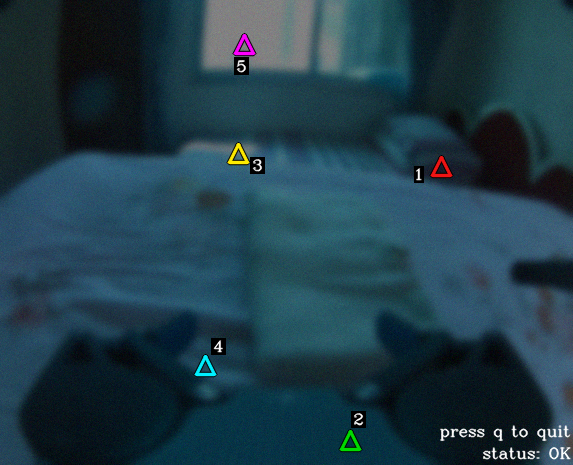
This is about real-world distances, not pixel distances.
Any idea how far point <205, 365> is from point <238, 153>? about 140.9cm
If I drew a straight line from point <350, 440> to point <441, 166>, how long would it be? about 161.3cm
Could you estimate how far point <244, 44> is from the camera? about 165.2cm
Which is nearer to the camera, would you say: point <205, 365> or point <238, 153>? point <205, 365>
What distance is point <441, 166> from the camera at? about 133.7cm
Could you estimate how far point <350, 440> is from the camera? about 4.4cm
